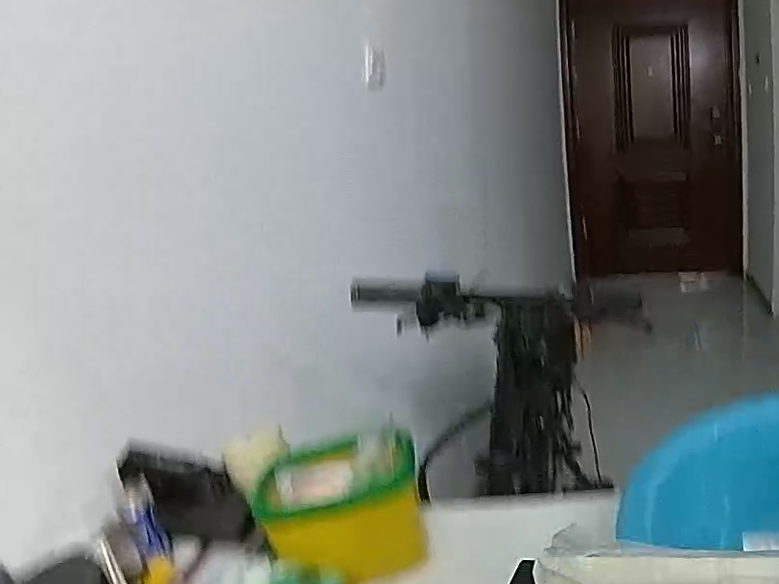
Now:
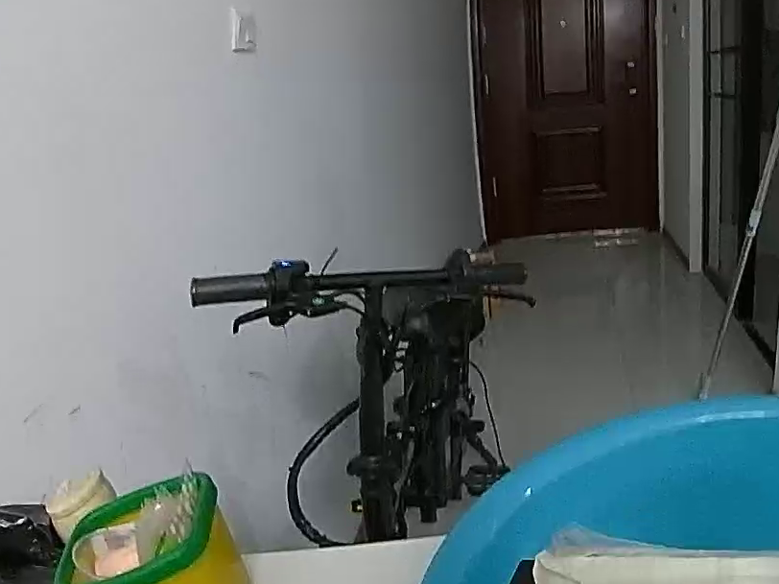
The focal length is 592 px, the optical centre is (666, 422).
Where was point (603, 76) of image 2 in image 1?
[689, 123]
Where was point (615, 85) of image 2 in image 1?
[700, 133]
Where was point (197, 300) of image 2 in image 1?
[357, 299]
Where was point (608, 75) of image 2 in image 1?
[694, 122]
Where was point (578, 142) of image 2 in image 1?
[666, 187]
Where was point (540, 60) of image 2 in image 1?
[629, 107]
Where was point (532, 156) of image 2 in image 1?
[621, 199]
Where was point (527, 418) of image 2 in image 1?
[618, 446]
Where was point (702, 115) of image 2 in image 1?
out of view
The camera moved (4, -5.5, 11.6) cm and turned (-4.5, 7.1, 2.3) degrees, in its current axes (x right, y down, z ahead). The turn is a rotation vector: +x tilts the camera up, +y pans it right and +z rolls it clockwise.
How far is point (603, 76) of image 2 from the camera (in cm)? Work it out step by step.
In image 1: (689, 123)
Lens distortion: too large to triangulate
Estimated depth ≈ 334.6 cm
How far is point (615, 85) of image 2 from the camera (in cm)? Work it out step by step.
In image 1: (700, 133)
Lens distortion: too large to triangulate
Estimated depth ≈ 339.2 cm
